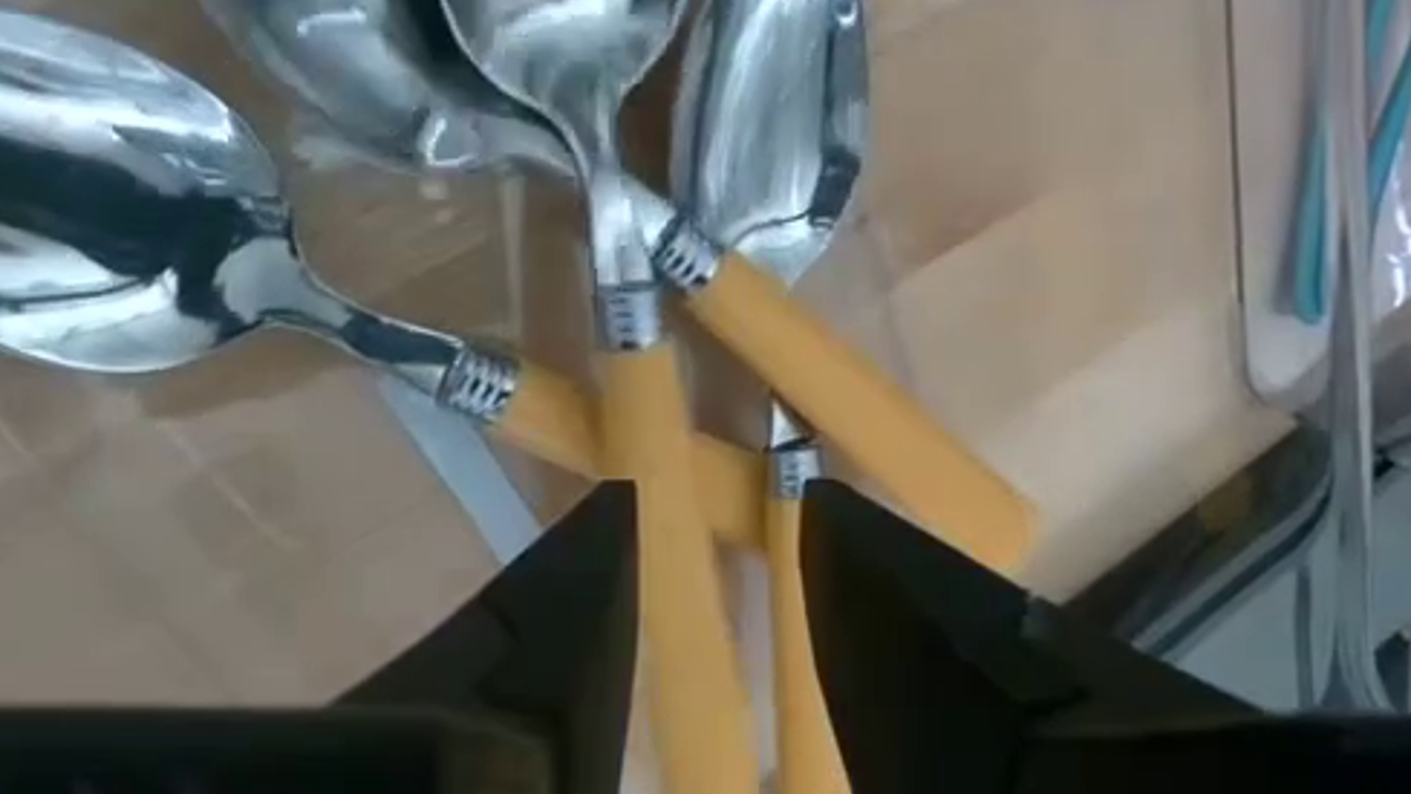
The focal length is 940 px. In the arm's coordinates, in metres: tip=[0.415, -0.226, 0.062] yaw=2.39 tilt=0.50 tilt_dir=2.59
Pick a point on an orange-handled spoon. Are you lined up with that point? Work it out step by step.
Orange-handled spoon: at (665, 480)
Spot straight below the gripper: (544, 396)
Gap right in the image ≈ 0.014 m
Gap up in the image ≈ -0.013 m
Image right, in the arm's axes = (cos(yaw), sin(yaw)) = (cos(2.39), sin(2.39)) = (-0.731, 0.683)
Image up, in the arm's axes = (-sin(yaw), cos(yaw)) = (-0.683, -0.731)
Move = gap right · image right + gap up · image up = 0.014 · (-0.731, 0.683) + (-0.013) · (-0.683, -0.731) = (-0.001, 0.019) m
Target = tip + move = (0.415, -0.226) + (-0.001, 0.019) = (0.414, -0.207) m
Length of the move = √((-0.001)² + 0.019²) = 0.019 m
Lined up (within 0.02 m)? 0.019 < 0.02, so yes
